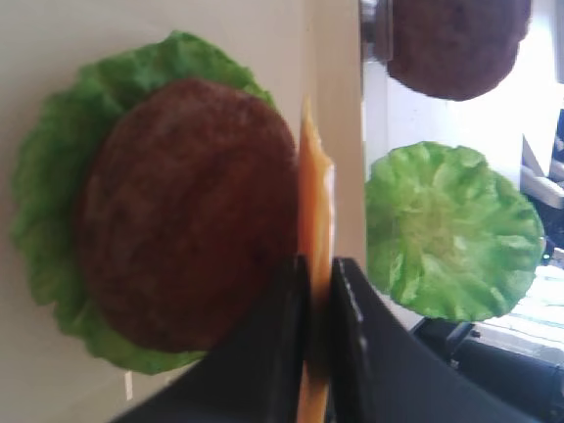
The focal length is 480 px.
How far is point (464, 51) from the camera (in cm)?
27.3
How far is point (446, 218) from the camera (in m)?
0.30
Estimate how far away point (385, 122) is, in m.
0.28
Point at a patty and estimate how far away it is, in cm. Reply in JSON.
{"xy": [188, 210], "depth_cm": 14.4}
